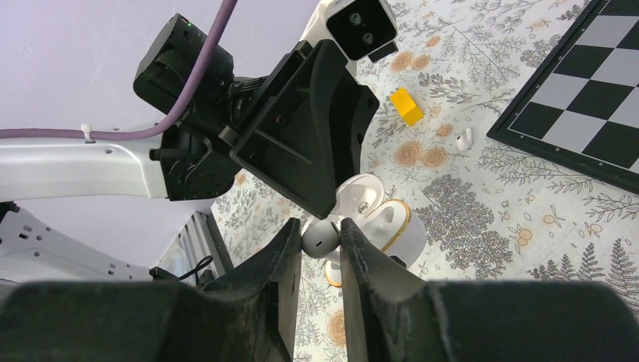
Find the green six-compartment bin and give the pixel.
I can't tell, because I don't see any green six-compartment bin.
Locate the white earbud and estimate the distance from the camera (inches).
(322, 237), 5.6 inches
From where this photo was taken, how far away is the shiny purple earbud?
I can't see the shiny purple earbud here.
